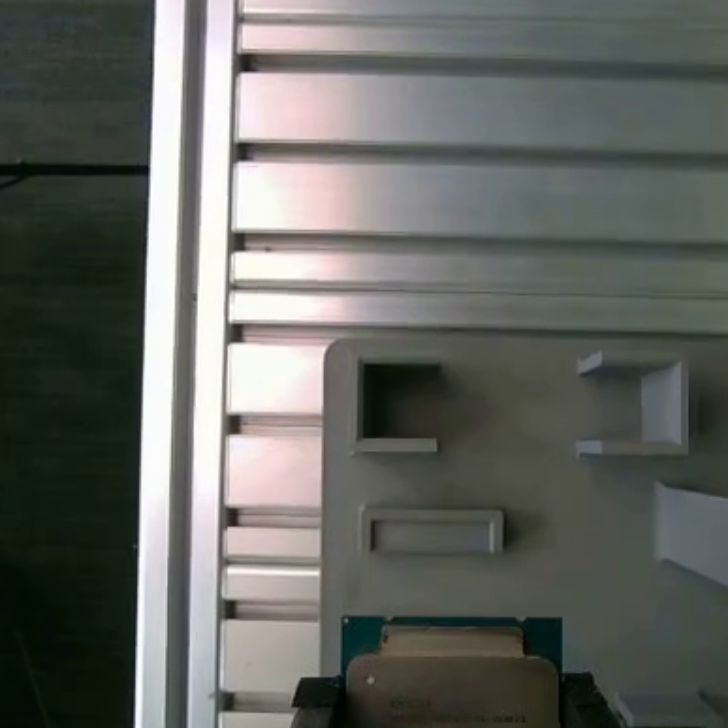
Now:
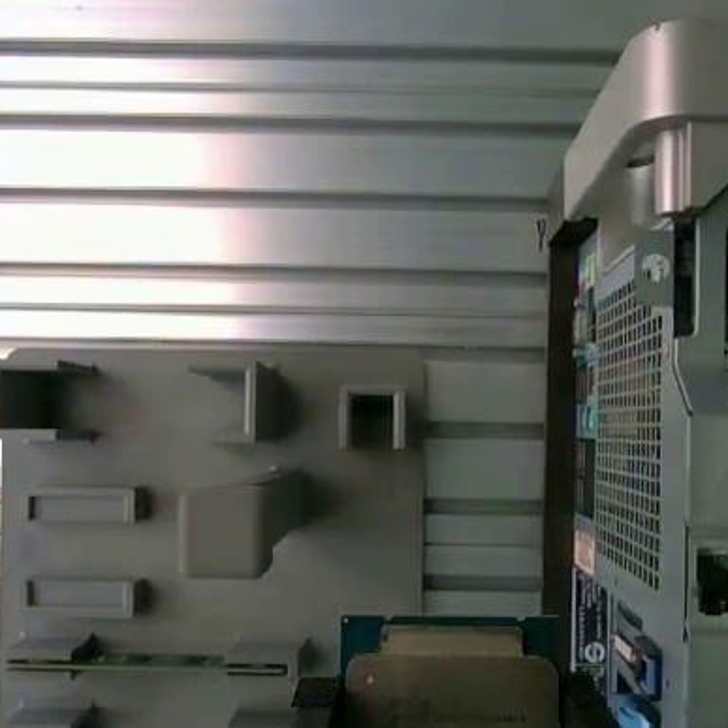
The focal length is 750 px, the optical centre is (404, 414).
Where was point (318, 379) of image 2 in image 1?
[712, 378]
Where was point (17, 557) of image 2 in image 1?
[345, 594]
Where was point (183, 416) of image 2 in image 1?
[549, 422]
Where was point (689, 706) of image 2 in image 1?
out of view
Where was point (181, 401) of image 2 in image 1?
[546, 404]
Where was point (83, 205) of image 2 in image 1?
[416, 166]
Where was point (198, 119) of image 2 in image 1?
[554, 64]
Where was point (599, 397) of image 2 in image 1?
out of view
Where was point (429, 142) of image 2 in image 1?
out of view
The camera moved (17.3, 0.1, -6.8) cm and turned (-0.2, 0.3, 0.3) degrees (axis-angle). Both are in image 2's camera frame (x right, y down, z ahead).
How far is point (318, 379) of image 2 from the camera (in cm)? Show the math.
In image 1: (712, 378)
Lens distortion: small
With the camera's turn undone = (712, 378) rotated by (0.2, -0.3, -0.3) degrees = (707, 374)
Disparity in x = 707 - 318 = 389 px
Pixels from centre = 707 - 404 = 303 px
Depth = (focal length * move right - pixels from centre * move ahead) / disparity = (750 * 17.3 - 303 * (-6.8)) / 389 = (12975 - (-2060.4)) / 389 = 15035.4 / 389 = 38.7 cm
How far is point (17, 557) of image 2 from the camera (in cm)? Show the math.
In image 1: (345, 594)
Lens distortion: small
With the camera's turn undone = (345, 594) rotated by (0.2, -0.3, -0.3) degrees = (342, 592)
Disparity in x = 342 - 17 = 325 px
Pixels from centre = 342 - 404 = -62 px
Depth = (focal length * move right - pixels from centre * move ahead) / disparity = (750 * 17.3 - (-62) * (-6.8)) / 325 = (12975 - 421.6) / 325 = 12553.4 / 325 = 38.6 cm
